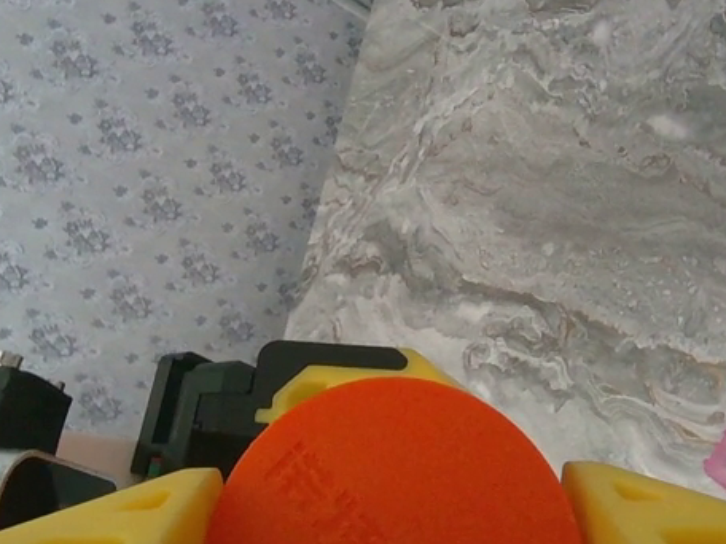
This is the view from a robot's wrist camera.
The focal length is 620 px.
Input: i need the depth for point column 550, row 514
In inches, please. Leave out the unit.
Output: 3.1
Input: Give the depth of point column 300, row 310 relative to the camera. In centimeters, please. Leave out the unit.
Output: 72.2
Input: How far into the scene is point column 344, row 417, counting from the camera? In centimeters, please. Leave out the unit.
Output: 8.5
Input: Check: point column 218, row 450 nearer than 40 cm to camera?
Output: yes
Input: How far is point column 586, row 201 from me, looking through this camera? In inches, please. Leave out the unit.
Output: 17.1
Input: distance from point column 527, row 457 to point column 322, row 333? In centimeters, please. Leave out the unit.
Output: 59.4
